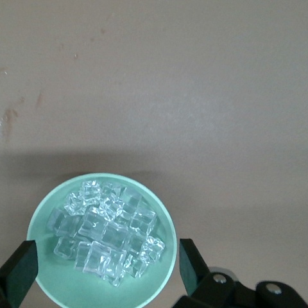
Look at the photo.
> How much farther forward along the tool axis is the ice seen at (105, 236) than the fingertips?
That'd be 3.4 inches.
